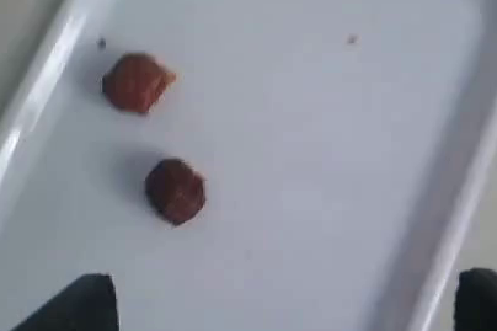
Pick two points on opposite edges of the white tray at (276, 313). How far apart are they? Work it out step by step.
Actual span ≈ 19.8 cm
Edges: (12, 106), (449, 270)
Span in the image = sqrt((449 - 12)^2 + (270 - 106)^2) = 467 px
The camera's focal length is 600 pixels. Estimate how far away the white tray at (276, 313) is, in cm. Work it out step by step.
Depth = focal length * actual span / span in the image = 600 * 19.8 / 467 = 25.4 cm
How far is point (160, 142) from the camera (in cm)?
26.4
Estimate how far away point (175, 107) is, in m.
0.266
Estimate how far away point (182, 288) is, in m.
0.249
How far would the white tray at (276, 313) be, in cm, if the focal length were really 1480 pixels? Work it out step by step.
Depth = focal length * actual span / span in the image = 1480 * 19.8 / 467 = 62.7 cm
